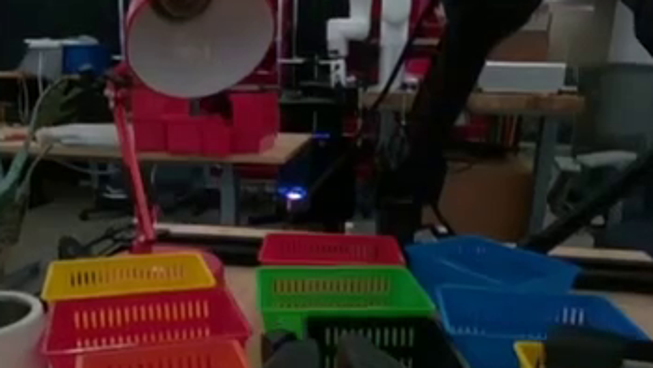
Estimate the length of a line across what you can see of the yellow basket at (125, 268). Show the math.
Physical span ≈ 16.2 cm
Edges: (46, 282), (207, 267)
Apparent span = √((207 - 46)² + (282 - 267)²) = 162 px
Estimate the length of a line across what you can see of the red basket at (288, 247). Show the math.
Physical span ≈ 16.2 cm
Edges: (262, 249), (398, 249)
Apparent span = 398 - 262 = 136 px
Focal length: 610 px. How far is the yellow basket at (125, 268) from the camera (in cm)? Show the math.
Depth = focal length · physical span / apparent span = 610 · 16.2 / 162 = 61.0 cm
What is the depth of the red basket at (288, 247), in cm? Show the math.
Depth = focal length · physical span / apparent span = 610 · 16.2 / 136 = 72.7 cm
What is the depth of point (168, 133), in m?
1.996
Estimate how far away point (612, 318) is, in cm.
57.1
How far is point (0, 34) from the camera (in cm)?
439.6
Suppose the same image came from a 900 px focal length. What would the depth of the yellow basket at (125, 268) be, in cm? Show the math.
Depth = focal length · physical span / apparent span = 900 · 16.2 / 162 = 90.0 cm
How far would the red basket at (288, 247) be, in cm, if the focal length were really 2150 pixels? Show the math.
Depth = focal length · physical span / apparent span = 2150 · 16.2 / 136 = 256.1 cm
